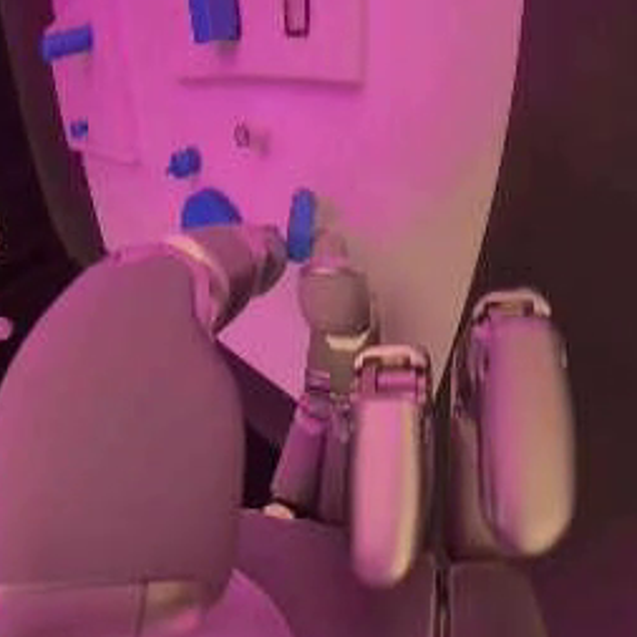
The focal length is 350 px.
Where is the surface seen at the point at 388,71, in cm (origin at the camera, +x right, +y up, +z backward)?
(2.8, 7.2, -11.3)

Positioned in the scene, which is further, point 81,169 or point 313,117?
point 81,169

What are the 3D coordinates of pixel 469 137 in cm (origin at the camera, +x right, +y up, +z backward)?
(5.5, 5.0, -11.0)

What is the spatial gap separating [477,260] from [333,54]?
0.085 metres

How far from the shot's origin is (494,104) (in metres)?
0.100

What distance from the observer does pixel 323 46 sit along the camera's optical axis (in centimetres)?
11.6

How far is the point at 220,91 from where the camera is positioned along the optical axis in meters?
0.160

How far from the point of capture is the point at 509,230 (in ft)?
0.389

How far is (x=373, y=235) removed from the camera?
0.151 metres

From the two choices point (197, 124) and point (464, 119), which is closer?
point (464, 119)

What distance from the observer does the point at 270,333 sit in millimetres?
225

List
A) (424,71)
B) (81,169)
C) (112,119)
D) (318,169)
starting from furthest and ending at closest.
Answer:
(81,169)
(112,119)
(318,169)
(424,71)

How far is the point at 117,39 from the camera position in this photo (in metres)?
0.178

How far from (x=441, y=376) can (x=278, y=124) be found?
0.409 ft

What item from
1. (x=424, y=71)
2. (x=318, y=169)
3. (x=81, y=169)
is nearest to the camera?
(x=424, y=71)

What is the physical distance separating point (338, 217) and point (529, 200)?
8.3cm

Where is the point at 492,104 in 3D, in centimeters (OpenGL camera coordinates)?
(6.1, 5.7, -10.1)

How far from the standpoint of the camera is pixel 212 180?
7.66 inches

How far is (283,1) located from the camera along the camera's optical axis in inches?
4.49

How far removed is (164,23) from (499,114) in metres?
0.175

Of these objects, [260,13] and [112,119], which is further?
[112,119]

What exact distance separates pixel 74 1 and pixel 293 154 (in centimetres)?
24.4

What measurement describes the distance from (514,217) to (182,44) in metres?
0.175
